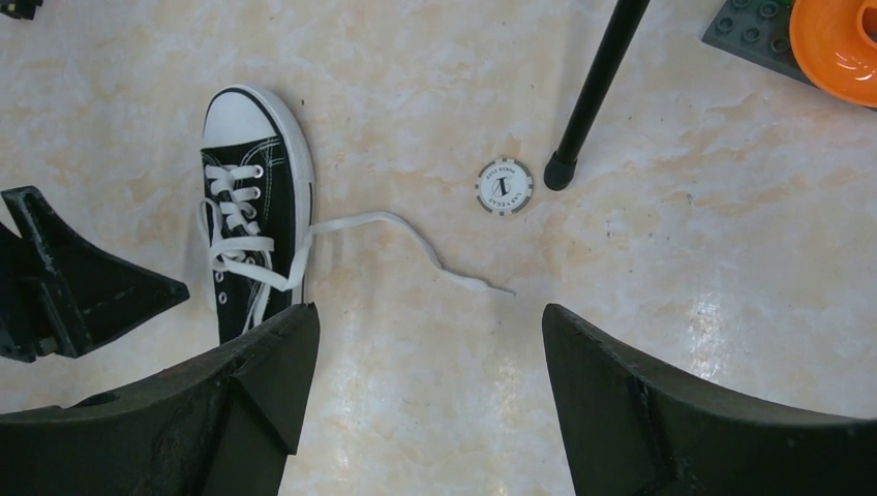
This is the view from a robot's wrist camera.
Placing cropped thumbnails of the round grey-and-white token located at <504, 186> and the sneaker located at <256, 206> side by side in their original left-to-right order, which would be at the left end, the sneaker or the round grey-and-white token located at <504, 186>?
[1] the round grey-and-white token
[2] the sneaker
[2] the sneaker
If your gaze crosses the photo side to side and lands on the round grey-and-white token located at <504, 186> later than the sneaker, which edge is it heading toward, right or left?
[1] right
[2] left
[1] right
